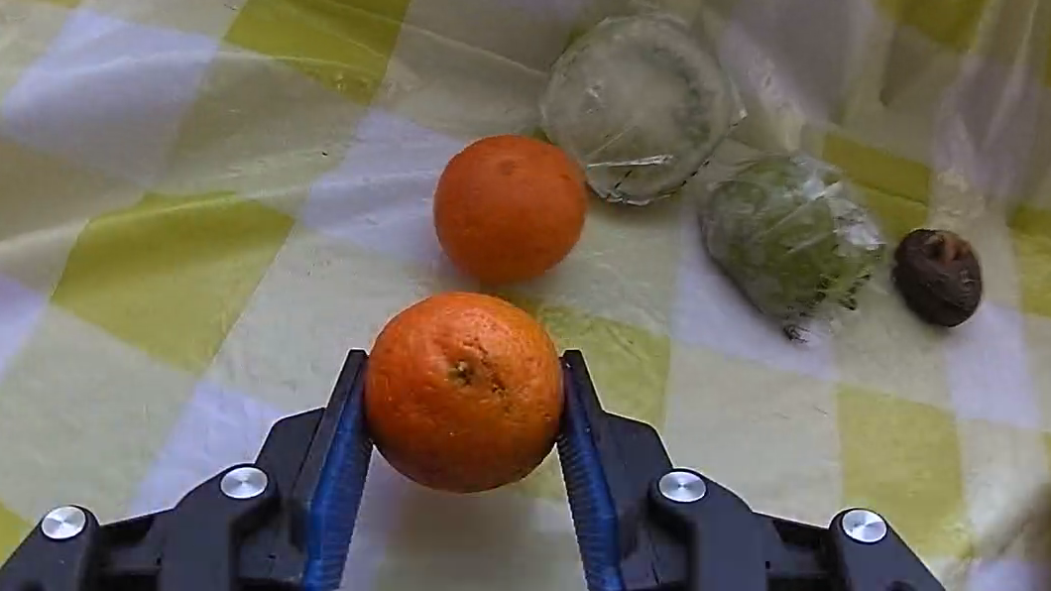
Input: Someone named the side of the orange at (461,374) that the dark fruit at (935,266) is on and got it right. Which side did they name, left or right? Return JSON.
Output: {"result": "right"}
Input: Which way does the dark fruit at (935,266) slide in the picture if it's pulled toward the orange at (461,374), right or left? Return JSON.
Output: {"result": "left"}
